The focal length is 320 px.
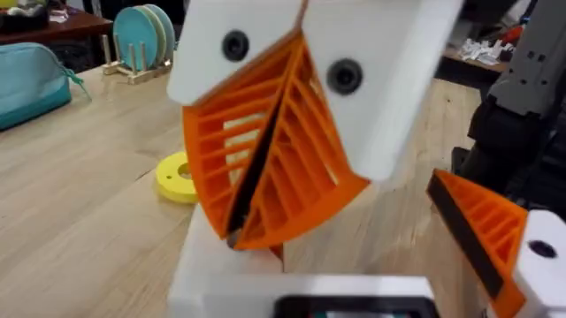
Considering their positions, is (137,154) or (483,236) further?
(137,154)

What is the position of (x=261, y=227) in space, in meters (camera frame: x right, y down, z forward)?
(-0.009, 0.030, 0.146)

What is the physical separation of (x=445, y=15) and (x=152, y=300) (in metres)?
0.30

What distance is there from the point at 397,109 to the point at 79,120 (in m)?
0.53

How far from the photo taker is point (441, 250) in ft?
1.23

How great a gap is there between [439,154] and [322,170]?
497 millimetres

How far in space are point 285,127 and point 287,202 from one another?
0.03 metres

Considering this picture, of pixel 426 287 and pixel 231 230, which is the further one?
pixel 231 230

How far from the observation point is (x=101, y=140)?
0.47 meters

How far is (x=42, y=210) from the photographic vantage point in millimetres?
350

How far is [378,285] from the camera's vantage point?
0.10m

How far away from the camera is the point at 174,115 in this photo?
551 mm

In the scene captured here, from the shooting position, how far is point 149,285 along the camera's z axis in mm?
296

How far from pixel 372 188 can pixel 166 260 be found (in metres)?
0.28

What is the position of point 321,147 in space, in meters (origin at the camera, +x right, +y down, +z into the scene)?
(0.016, -0.006, 0.126)

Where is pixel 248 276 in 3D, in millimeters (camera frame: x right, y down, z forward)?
(-11, 38, 108)

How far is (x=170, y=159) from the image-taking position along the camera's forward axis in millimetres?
424

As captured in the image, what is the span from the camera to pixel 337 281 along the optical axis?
0.10 m

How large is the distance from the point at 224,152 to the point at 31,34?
1321 millimetres

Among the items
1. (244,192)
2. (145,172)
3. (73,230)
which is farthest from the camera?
(145,172)

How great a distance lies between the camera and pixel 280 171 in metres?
0.14

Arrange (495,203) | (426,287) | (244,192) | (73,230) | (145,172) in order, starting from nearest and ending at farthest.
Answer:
(426,287)
(244,192)
(495,203)
(73,230)
(145,172)

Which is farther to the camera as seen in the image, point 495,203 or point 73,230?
point 73,230
